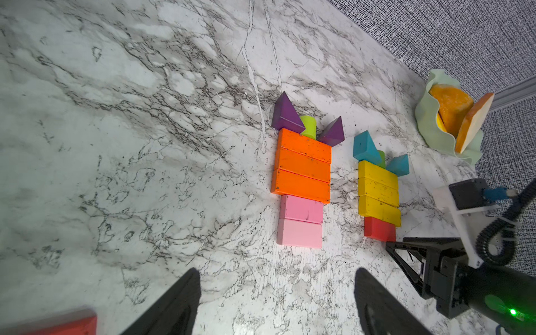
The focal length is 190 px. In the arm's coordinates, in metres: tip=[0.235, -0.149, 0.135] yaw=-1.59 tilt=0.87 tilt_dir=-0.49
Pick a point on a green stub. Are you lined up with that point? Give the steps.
Green stub: at (310, 122)
Going straight down, the gripper lands at: (218, 251)
Gap right in the picture: about 0.119 m
Gap up in the picture: about 0.165 m
Picture right, in the arm's axes = (cos(yaw), sin(yaw)) = (cos(-1.59), sin(-1.59)) = (-0.019, -1.000)
Picture up, in the arm's axes = (-sin(yaw), cos(yaw)) = (1.000, -0.019)
Move = gap right * picture right + gap up * picture up = 0.119 * (-0.019, -1.000) + 0.165 * (1.000, -0.019) = (0.163, -0.122) m
New position = tip + move = (0.235, -0.149) + (0.163, -0.122) = (0.398, -0.271) m
Distance to move = sqrt(0.163^2 + (-0.122)^2) = 0.204 m
Lined up (within 0.02 m)? 0.204 >= 0.02, so no
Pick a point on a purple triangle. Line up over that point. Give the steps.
Purple triangle: at (285, 119)
Going straight down, the gripper lands at: (218, 251)
Gap right in the picture: about 0.070 m
Gap up in the picture: about 0.153 m
Picture right, in the arm's axes = (cos(yaw), sin(yaw)) = (cos(-1.59), sin(-1.59)) = (-0.019, -1.000)
Picture up, in the arm's axes = (-sin(yaw), cos(yaw)) = (1.000, -0.019)
Move = gap right * picture right + gap up * picture up = 0.070 * (-0.019, -1.000) + 0.153 * (1.000, -0.019) = (0.152, -0.073) m
New position = tip + move = (0.235, -0.149) + (0.152, -0.073) = (0.387, -0.222) m
Distance to move = sqrt(0.152^2 + (-0.073)^2) = 0.169 m
Lined up before the move (within 0.02 m)? 0.169 >= 0.02, so no
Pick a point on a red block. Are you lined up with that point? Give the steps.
Red block: at (380, 231)
Going straight down, the gripper lands at: (218, 251)
Gap right in the picture: about 0.250 m
Gap up in the picture: about 0.017 m
Picture right, in the arm's axes = (cos(yaw), sin(yaw)) = (cos(-1.59), sin(-1.59)) = (-0.019, -1.000)
Picture up, in the arm's axes = (-sin(yaw), cos(yaw)) = (1.000, -0.019)
Move = gap right * picture right + gap up * picture up = 0.250 * (-0.019, -1.000) + 0.017 * (1.000, -0.019) = (0.012, -0.250) m
New position = tip + move = (0.235, -0.149) + (0.012, -0.250) = (0.247, -0.399) m
Distance to move = sqrt(0.012^2 + (-0.250)^2) = 0.250 m
Lined up (within 0.02 m)? 0.250 >= 0.02, so no
